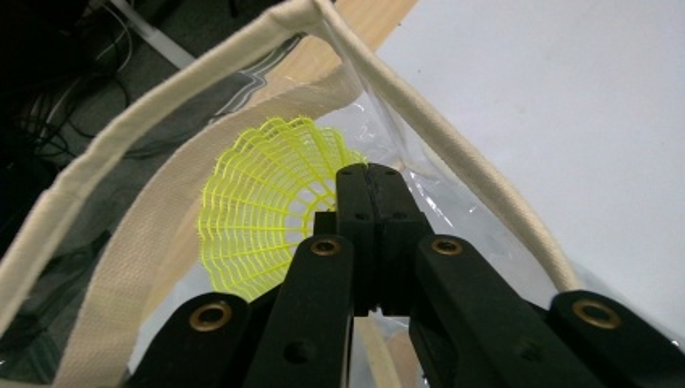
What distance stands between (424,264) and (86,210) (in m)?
0.146

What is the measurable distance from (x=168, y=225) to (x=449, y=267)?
5.78 inches

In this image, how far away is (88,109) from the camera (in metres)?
1.376

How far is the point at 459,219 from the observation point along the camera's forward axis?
26.8 centimetres

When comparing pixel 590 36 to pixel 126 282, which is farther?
pixel 590 36

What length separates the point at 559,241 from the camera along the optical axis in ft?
0.812

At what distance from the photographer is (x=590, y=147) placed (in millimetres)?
262

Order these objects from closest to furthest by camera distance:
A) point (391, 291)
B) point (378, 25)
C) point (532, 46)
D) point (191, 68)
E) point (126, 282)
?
1. point (391, 291)
2. point (191, 68)
3. point (126, 282)
4. point (532, 46)
5. point (378, 25)

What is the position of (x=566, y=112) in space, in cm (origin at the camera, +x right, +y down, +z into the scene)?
(17.7, -6.5, 27.5)

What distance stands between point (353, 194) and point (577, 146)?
24.3cm

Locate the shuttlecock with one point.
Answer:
(259,201)

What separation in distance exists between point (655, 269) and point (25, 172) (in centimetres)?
162.0

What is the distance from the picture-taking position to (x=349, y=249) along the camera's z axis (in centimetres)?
7.5

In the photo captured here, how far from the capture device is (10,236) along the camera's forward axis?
46.14 inches

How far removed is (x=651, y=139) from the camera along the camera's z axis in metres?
0.254

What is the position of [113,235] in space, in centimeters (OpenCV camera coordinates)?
(-10.5, 1.9, 16.0)

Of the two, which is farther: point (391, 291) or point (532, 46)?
point (532, 46)

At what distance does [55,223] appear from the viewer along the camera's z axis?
0.407 feet
